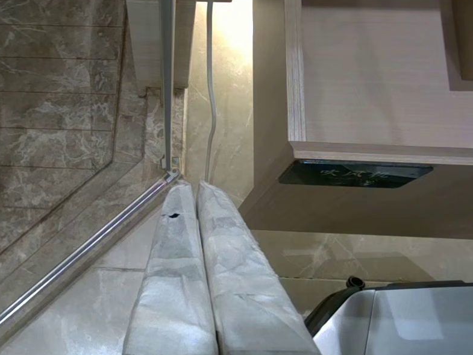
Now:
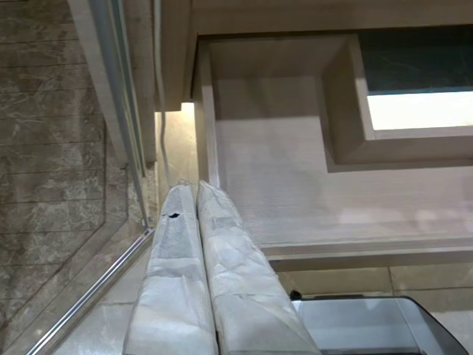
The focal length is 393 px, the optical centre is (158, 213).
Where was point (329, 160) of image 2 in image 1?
[453, 73]
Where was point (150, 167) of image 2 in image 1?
[178, 94]
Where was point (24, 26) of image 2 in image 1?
out of view
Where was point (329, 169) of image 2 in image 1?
[453, 86]
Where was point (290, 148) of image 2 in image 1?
[391, 52]
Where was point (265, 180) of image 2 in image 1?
[351, 94]
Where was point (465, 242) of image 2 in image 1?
out of view
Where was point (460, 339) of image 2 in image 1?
out of view
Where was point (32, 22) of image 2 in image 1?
out of view
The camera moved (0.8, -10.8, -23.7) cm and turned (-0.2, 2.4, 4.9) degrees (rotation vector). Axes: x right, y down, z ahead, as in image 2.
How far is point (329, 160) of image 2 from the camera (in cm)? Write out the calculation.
Same point in image 1: (453, 73)
Lens distortion: small
Corrected for the turn = (453, 73) rotated by (0.2, -2.4, -4.9) degrees = (416, 52)
Shift in y = 52 − 160 = -108 px
Pixels from centre = 52 − 213 = -161 px
Depth = (focal length × move down − pixels from centre × move ahead) ÷ shift = (393 × (-10.8) − (-161) × (-23.7)) ÷ (-108) = (-4244.4 − 3815.7) ÷ (-108) = -8060.1 ÷ (-108) = 74.6 cm
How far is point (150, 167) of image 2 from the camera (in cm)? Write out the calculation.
Same point in image 1: (178, 94)
Lens distortion: small
Corrected for the turn = (178, 94) rotated by (0.2, -2.4, -4.9) degrees = (151, 92)
Shift in y = 92 − 167 = -75 px
Pixels from centre = 92 − 213 = -121 px
Depth = (focal length × move down − pixels from centre × move ahead) ÷ shift = (393 × (-10.8) − (-121) × (-23.7)) ÷ (-75) = (-4244.4 − 2867.7) ÷ (-75) = -7112.1 ÷ (-75) = 94.8 cm
